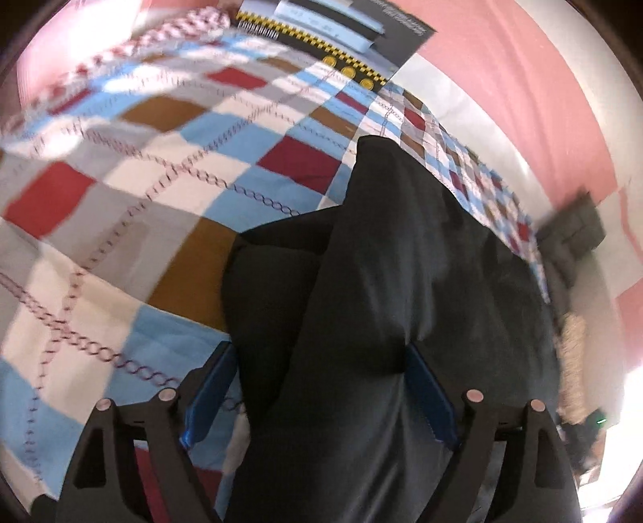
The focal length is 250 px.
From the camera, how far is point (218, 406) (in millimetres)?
85

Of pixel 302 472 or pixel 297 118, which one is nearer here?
pixel 302 472

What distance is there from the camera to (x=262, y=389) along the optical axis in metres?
0.108

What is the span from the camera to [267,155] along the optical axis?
8.19 inches

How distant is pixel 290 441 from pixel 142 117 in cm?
27.4

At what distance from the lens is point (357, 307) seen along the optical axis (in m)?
0.107

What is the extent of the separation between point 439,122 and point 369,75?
36.2 cm

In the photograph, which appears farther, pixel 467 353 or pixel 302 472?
pixel 467 353

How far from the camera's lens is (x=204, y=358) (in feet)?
0.377

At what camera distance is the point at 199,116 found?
0.614 feet

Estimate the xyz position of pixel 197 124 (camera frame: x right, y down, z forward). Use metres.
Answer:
(-0.115, -0.145, 0.181)

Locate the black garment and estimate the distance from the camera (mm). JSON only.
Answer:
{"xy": [394, 290], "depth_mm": 117}

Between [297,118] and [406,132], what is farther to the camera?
[406,132]

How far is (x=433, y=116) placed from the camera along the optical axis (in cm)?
59.4

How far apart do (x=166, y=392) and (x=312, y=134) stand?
0.290 meters

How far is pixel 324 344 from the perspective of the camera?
10.0 centimetres

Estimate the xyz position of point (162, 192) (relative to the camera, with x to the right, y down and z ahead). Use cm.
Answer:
(-10.7, -5.9, 13.9)

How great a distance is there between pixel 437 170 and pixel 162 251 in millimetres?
520
